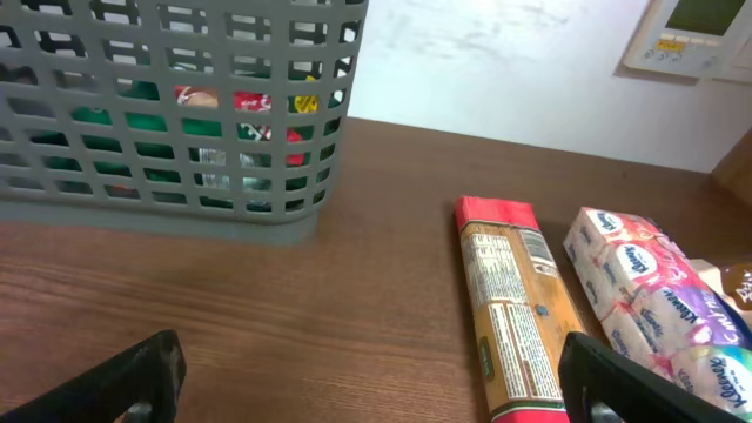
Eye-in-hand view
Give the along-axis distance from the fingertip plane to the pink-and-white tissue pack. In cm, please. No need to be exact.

14 centimeters

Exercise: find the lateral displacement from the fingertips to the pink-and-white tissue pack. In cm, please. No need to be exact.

21 centimeters right

